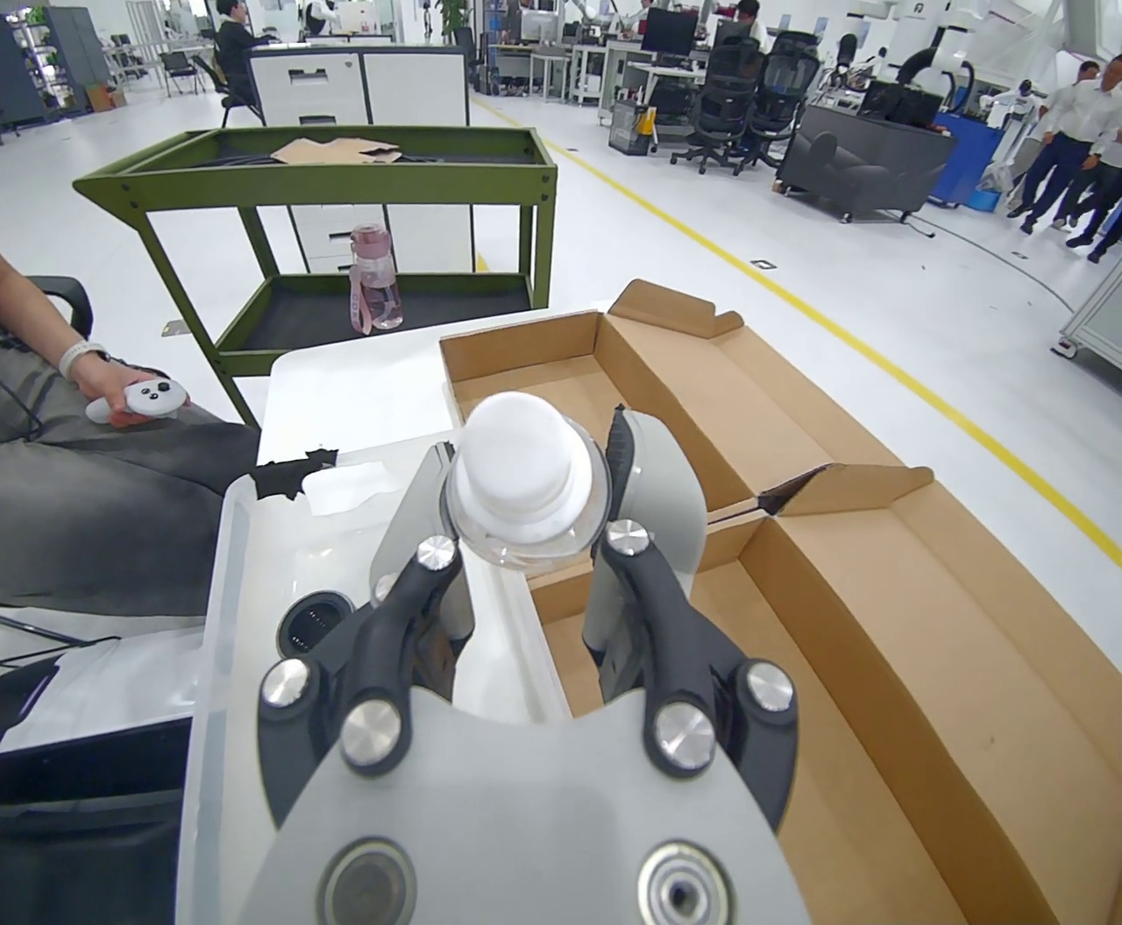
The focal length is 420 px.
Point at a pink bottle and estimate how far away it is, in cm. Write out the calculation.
Position in the image: (376, 290)
Endpoints: (350, 282), (395, 275)
Span in the image = sqrt((395 - 350)**2 + (282 - 275)**2) = 46 px
True span ~ 9.7 cm
Depth = focal length * true span / span in the image = 420 * 9.7 / 46 = 88.6 cm
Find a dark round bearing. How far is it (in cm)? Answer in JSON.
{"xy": [314, 619], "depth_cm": 29.4}
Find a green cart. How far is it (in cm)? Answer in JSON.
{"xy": [351, 185], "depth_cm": 59.2}
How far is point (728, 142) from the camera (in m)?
3.378
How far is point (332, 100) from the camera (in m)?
1.405
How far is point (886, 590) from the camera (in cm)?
31.5
